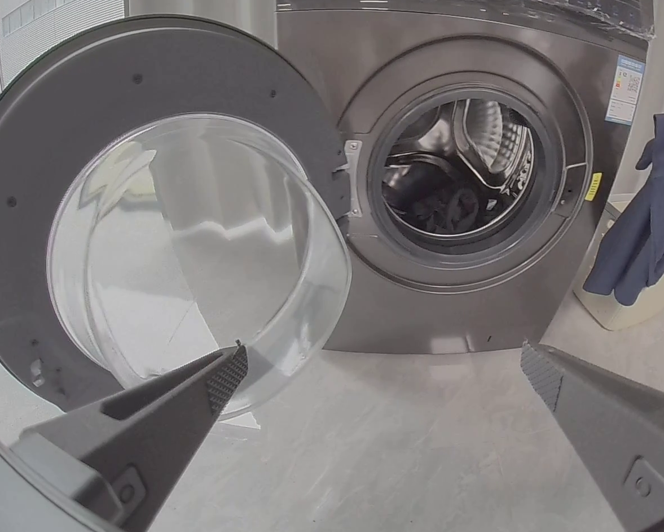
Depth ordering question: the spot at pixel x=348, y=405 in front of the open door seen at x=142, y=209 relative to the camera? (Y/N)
N
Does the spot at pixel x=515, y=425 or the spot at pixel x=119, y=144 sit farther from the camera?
spot at pixel x=515, y=425
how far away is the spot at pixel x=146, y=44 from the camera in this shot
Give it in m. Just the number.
0.161
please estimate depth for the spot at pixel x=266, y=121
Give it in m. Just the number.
0.270
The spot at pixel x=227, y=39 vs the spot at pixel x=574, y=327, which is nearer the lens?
spot at pixel x=227, y=39
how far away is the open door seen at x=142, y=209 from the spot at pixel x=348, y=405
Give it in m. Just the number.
0.584
